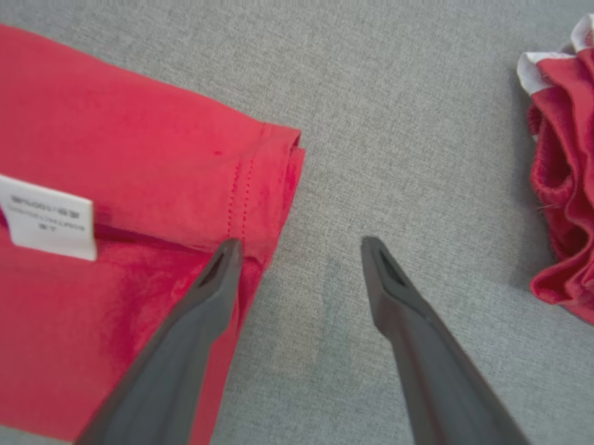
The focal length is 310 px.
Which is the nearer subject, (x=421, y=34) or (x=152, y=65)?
(x=152, y=65)

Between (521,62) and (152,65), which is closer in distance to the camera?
(152,65)

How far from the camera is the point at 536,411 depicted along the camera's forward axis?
16.5 cm

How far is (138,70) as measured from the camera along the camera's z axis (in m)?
0.132

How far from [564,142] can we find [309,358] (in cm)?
16.1

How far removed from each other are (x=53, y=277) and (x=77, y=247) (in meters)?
0.018

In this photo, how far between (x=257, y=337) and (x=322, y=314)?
1.24 inches

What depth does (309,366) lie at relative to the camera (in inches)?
5.54

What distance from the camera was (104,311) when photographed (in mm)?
109

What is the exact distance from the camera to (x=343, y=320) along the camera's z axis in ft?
0.476

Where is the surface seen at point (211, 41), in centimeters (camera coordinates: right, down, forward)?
(-4.0, -8.5, 14.0)

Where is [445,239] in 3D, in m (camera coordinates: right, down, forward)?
(0.077, 0.009, 0.160)

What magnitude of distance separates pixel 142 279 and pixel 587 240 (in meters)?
0.203

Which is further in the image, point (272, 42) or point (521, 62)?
point (521, 62)

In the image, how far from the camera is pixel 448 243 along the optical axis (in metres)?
0.160

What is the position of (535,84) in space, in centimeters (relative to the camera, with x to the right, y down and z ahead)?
(13.3, -7.7, 16.8)

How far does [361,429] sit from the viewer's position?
0.145 meters

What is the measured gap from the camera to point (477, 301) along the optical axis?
0.161m

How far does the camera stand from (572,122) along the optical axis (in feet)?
0.487

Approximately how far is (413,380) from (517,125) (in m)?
0.178
